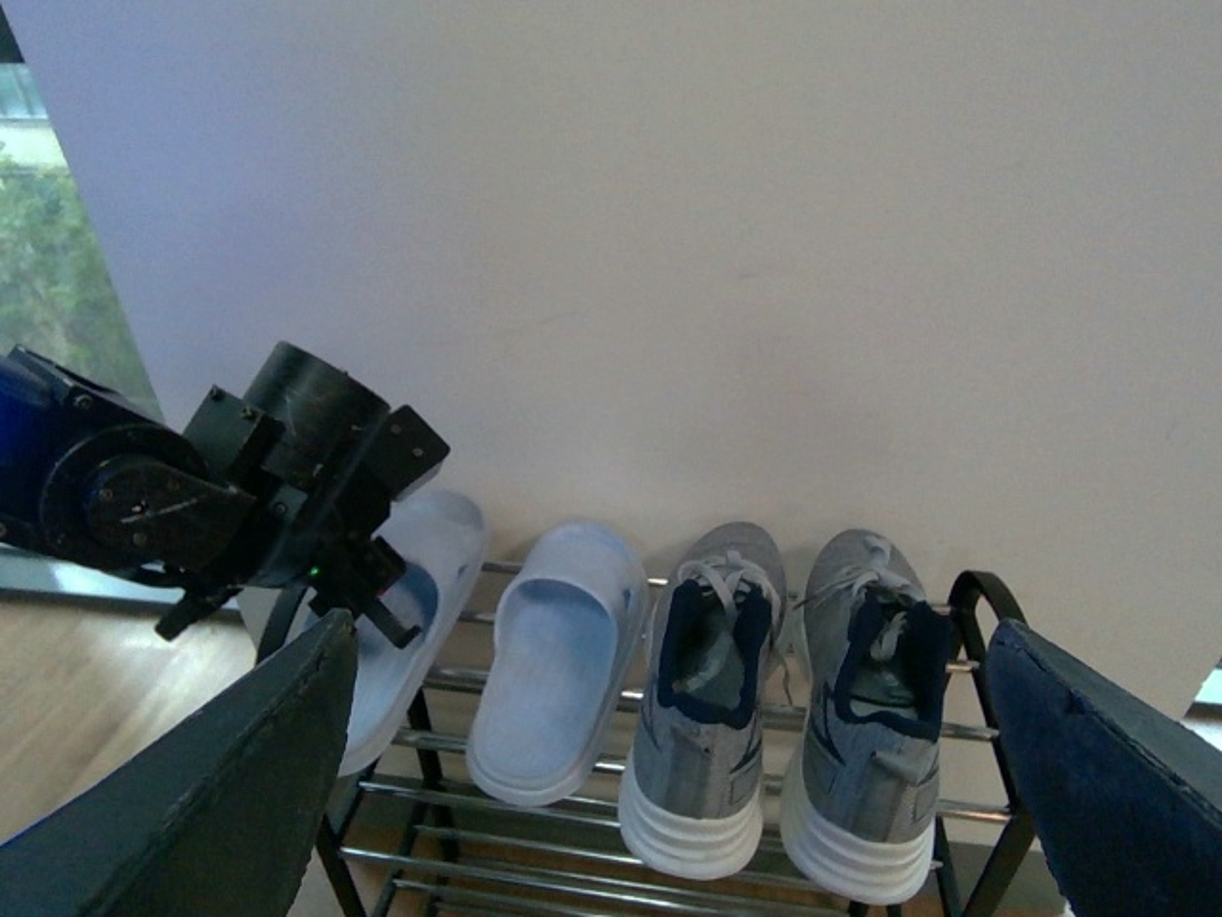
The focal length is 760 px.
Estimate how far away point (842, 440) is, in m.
0.553
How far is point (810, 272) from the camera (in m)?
0.497
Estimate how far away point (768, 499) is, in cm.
58.6
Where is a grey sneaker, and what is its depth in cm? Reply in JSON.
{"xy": [690, 788], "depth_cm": 39.5}
